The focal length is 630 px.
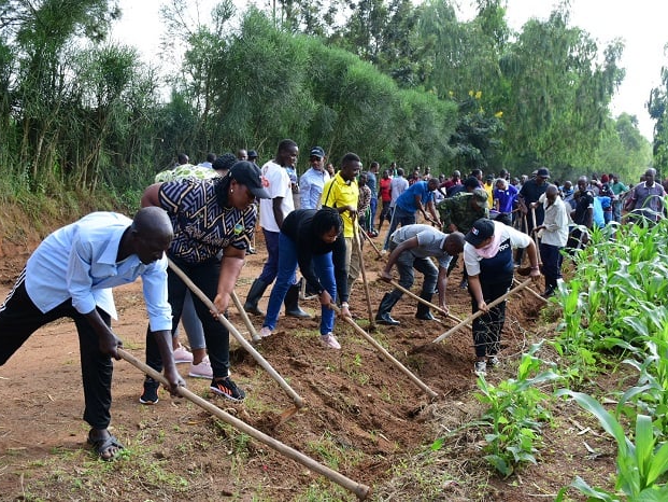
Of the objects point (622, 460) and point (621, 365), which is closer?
point (622, 460)

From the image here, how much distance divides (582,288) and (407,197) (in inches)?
165

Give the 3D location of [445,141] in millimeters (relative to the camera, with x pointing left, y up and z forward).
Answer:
(-5479, 5350, 30725)

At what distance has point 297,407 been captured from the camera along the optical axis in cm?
432

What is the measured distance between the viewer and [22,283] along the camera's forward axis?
10.7ft

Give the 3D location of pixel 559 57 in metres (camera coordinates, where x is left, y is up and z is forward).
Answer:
(-12.24, 10.47, 34.06)

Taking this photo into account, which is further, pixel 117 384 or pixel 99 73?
pixel 99 73

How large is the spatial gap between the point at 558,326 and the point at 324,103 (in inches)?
644

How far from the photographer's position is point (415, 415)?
5065 millimetres

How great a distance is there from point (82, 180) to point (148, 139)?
2175mm

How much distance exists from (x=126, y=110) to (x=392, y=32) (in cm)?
2095

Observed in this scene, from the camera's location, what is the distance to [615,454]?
3.33m

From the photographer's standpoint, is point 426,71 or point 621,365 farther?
point 426,71

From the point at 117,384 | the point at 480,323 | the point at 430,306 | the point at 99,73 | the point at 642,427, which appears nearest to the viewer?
the point at 642,427

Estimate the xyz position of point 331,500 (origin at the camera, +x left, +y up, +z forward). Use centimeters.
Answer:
(1, -143, 359)

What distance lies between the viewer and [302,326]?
22.1ft

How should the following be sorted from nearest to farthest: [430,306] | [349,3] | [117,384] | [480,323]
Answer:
[117,384] → [480,323] → [430,306] → [349,3]

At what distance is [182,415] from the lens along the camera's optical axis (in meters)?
4.14

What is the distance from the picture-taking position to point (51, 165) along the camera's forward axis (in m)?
11.6

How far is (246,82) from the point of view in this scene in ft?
49.7

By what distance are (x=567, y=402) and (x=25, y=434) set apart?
3.33m

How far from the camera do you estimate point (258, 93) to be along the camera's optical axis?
50.3ft

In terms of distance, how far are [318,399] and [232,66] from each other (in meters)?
11.8
